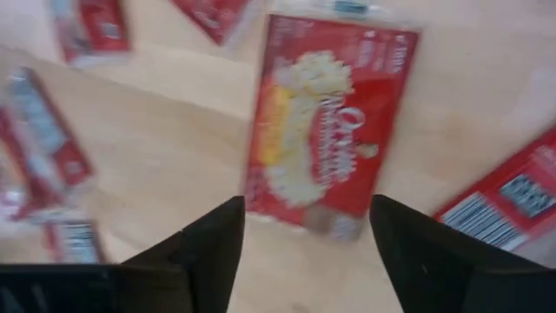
How much up-down offset separates the red popcorn bag at x=502, y=212 from the TCP's approach line in the tool frame?
(A) 3.4cm down
(B) 3.4cm up
(A) 3.4cm down

How far ahead, along the approach direction, is the red popcorn bag at x=502, y=212 from the gripper fingers?
(A) 3.2cm
(B) 5.2cm
(B) 5.2cm

Side offset from my fingertips to the red popcorn bag at x=502, y=212?
(A) 12.5cm left
(B) 12.5cm right
(B) 12.5cm right

